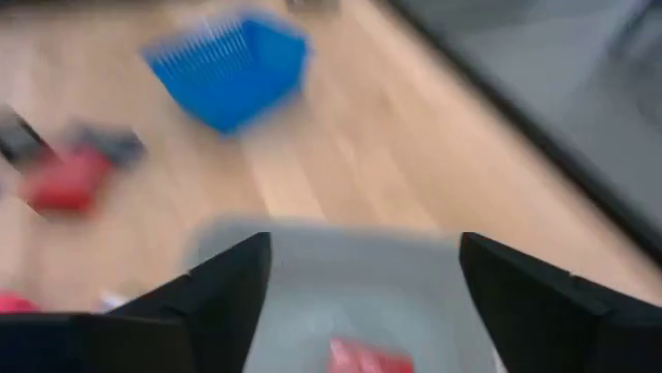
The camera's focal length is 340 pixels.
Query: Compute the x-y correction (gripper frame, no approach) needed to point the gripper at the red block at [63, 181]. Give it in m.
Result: It's 0.242 m left and 0.040 m down in the gripper's frame.
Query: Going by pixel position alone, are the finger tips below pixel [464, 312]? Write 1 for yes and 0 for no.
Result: 0.
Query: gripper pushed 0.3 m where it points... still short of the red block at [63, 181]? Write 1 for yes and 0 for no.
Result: 0
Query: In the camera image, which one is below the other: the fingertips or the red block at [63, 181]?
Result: The fingertips appear below the red block at [63, 181] in the camera image.
